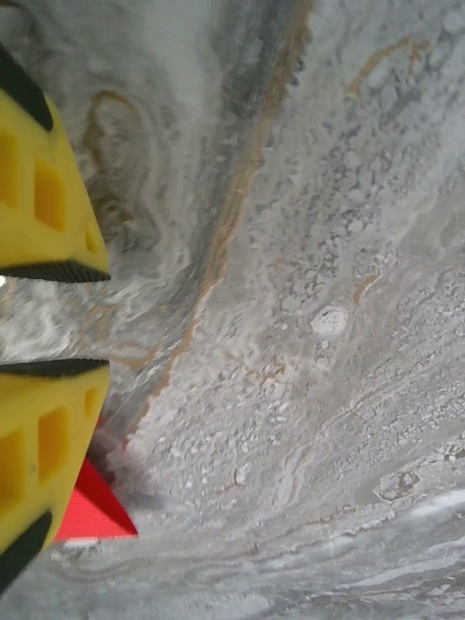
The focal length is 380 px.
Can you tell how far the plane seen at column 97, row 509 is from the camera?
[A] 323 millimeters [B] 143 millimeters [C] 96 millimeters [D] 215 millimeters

B

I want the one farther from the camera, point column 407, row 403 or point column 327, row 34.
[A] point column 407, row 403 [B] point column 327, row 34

A

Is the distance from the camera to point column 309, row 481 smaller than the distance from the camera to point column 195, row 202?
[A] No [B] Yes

A

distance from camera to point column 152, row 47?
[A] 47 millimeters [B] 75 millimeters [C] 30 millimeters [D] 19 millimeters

B

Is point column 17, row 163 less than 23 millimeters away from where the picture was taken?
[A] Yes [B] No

B

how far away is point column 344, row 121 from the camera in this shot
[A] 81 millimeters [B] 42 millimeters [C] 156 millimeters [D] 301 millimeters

A

